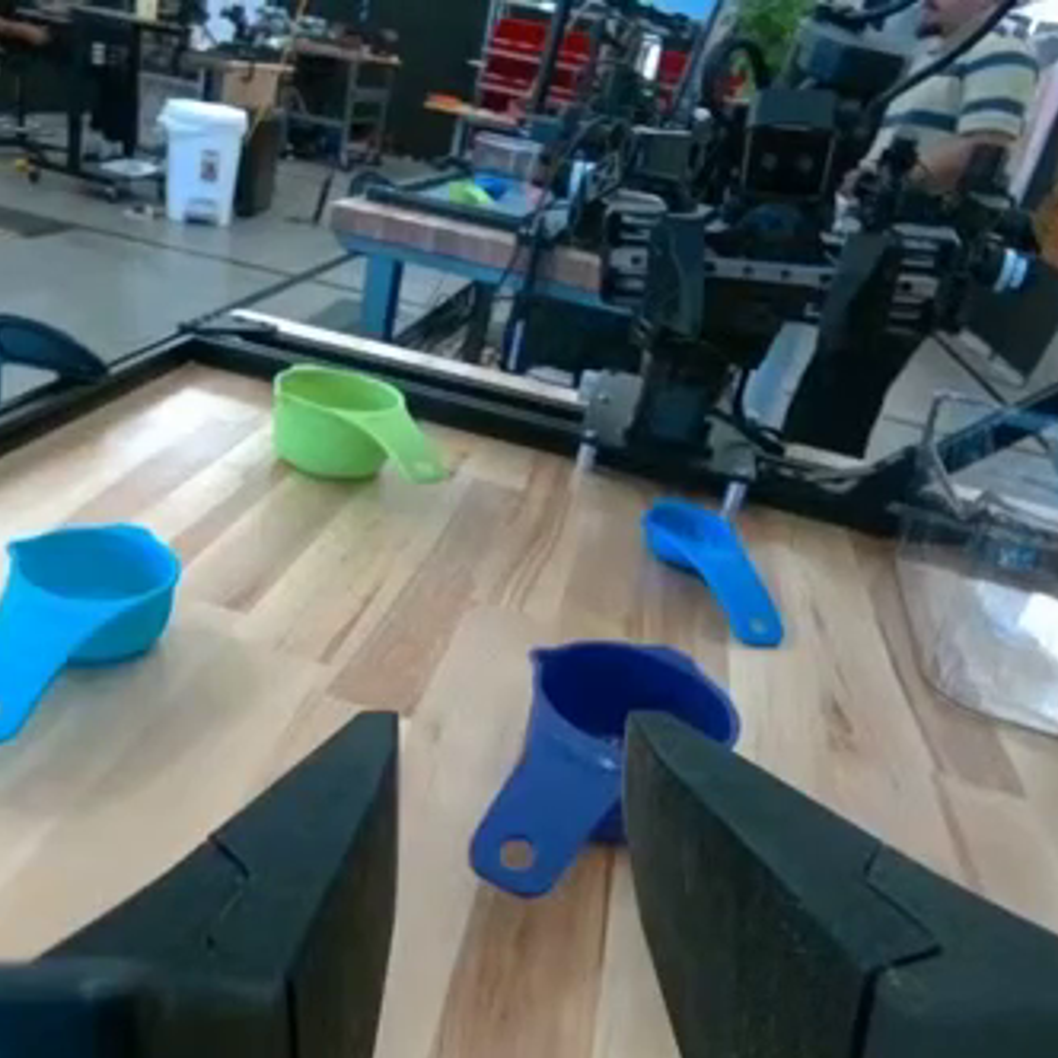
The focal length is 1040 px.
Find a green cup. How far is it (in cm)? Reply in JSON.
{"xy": [342, 415], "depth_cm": 61.1}
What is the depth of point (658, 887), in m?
0.095
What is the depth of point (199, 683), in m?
0.419
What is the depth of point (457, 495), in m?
0.652
